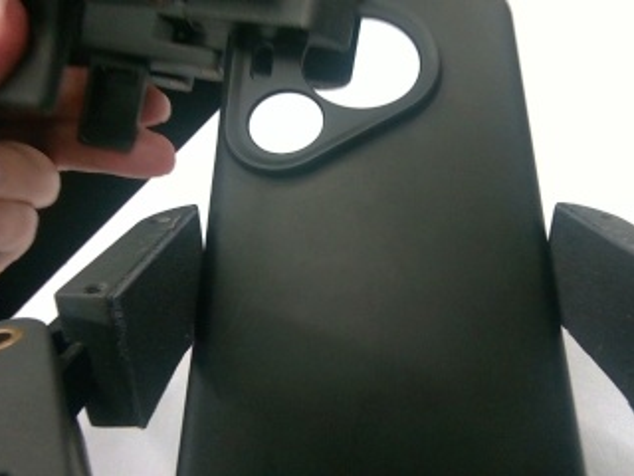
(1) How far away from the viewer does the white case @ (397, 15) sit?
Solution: white case not found
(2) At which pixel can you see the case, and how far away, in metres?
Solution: (381, 377), 0.077 metres
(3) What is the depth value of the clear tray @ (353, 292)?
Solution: not found
